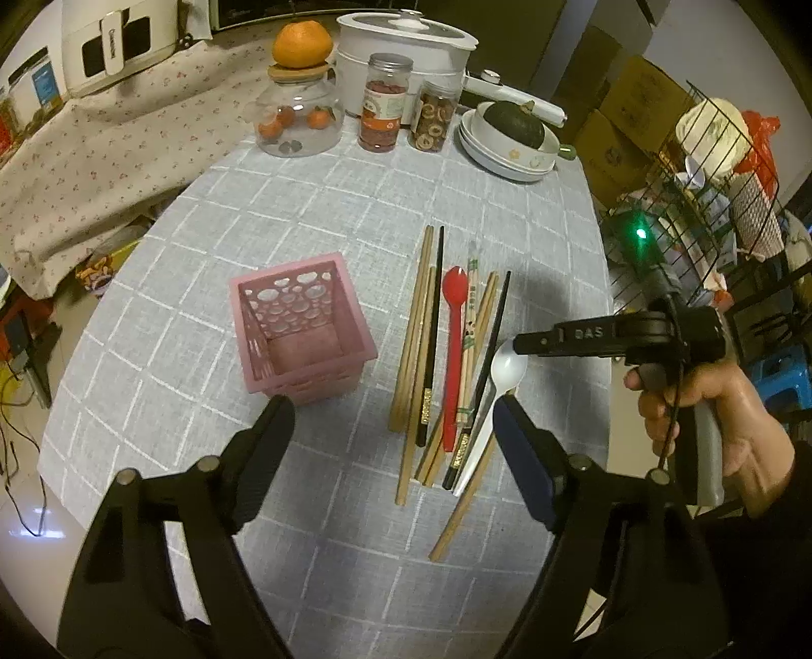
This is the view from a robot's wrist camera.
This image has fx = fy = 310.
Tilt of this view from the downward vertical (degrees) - 27°
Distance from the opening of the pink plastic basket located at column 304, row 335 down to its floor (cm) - 9.4 centimetres
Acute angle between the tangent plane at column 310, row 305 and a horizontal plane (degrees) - 88°
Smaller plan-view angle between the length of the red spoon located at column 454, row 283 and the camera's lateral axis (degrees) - 88°
